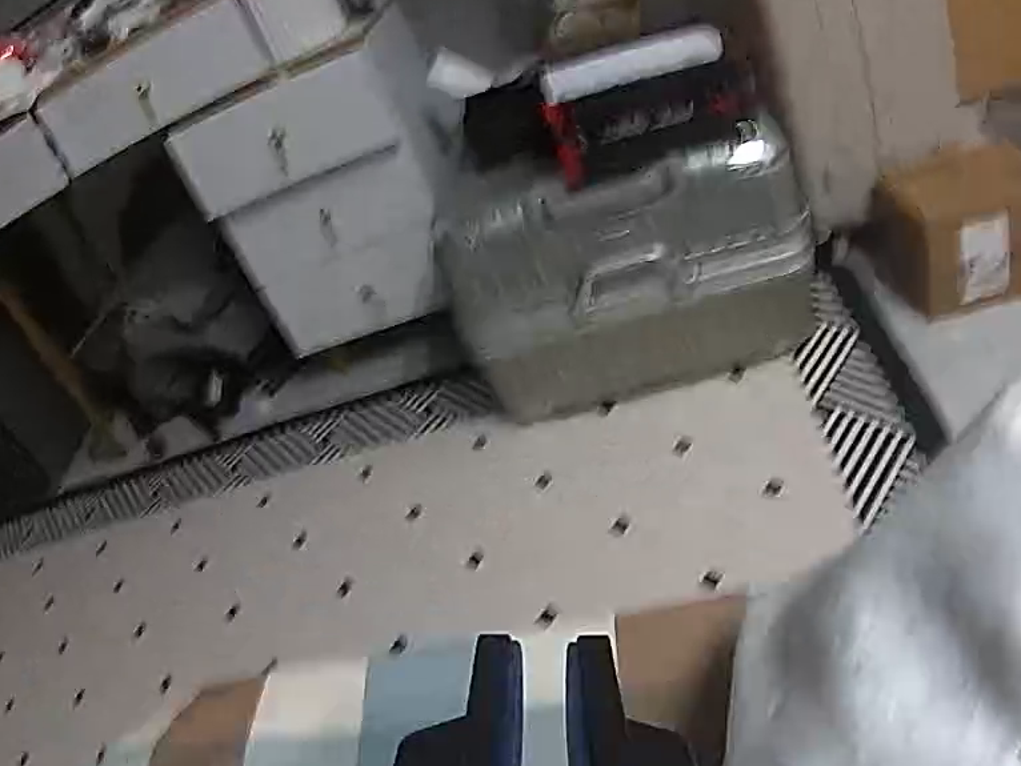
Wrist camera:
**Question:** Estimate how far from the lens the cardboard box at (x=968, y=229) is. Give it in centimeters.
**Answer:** 98

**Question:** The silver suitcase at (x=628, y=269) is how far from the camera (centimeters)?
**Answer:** 100

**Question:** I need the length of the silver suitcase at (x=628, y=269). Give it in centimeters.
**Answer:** 48

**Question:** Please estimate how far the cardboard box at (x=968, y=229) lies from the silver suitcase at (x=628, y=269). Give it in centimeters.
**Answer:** 48

